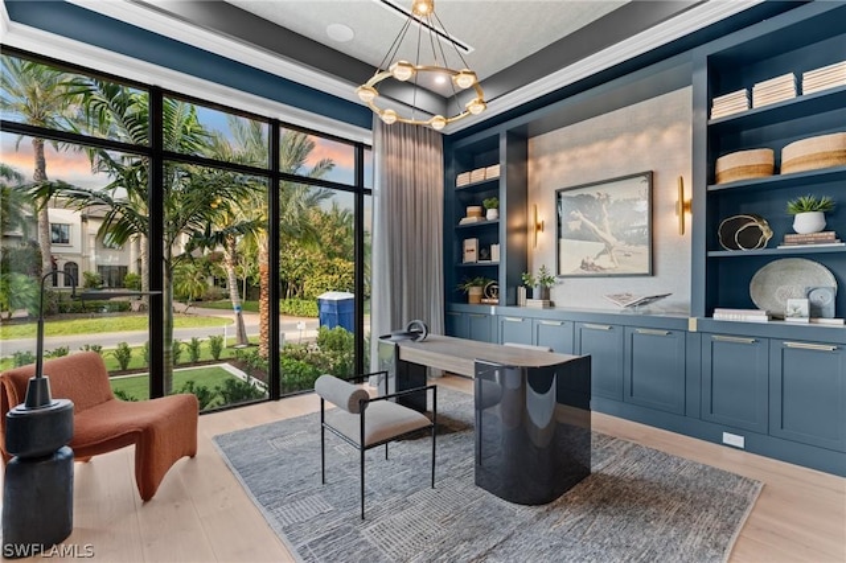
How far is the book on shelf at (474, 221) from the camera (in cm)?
503.5
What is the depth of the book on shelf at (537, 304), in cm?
431.2
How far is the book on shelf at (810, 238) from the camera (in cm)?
267.6
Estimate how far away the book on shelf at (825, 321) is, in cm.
260.4
